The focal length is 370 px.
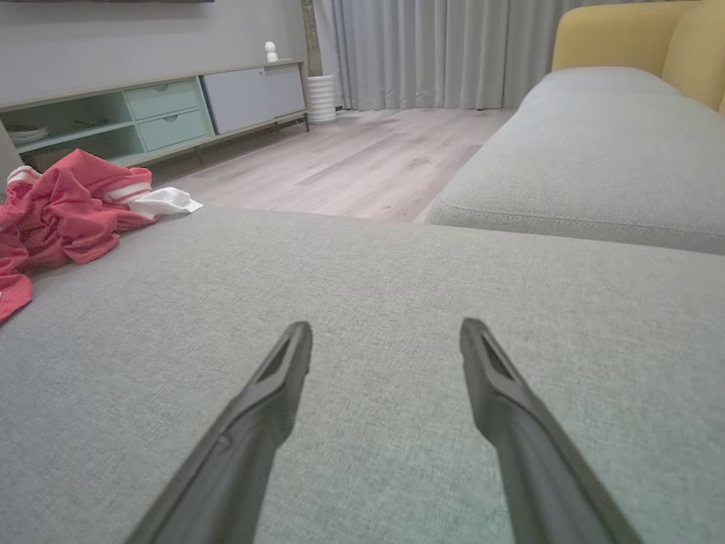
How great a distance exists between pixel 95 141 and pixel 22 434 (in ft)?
7.470

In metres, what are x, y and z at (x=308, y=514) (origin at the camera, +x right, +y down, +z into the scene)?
(-0.022, 0.097, 0.142)

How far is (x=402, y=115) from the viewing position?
3443 millimetres

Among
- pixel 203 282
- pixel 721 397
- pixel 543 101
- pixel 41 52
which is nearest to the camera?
pixel 721 397

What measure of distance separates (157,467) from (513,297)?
0.740 feet

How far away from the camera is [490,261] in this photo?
297 mm

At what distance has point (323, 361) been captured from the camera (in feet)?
0.696

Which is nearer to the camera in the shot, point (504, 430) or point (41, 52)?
point (504, 430)

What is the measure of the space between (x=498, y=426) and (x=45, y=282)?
0.434 meters

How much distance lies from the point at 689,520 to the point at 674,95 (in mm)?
1424

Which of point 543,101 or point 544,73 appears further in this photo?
point 544,73

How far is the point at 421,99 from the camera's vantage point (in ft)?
12.028

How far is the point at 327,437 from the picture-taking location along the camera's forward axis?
170 mm

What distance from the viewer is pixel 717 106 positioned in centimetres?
112.4

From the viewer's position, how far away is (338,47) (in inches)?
150.81

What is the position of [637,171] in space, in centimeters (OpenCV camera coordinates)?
(38.6, -14.2, 50.9)

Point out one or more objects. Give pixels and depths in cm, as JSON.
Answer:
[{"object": "garment", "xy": [32, 226], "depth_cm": 37.7}]

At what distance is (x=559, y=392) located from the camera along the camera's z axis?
173 mm
